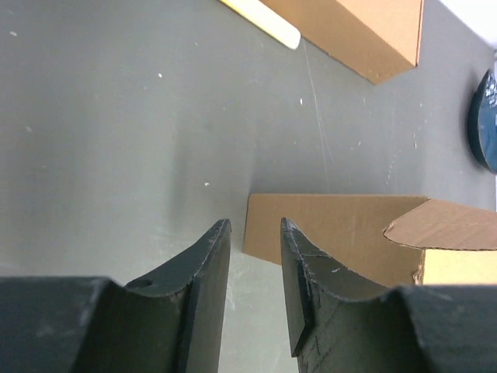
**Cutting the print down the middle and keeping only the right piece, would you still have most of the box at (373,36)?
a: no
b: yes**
b

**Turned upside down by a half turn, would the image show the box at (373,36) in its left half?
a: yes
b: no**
a

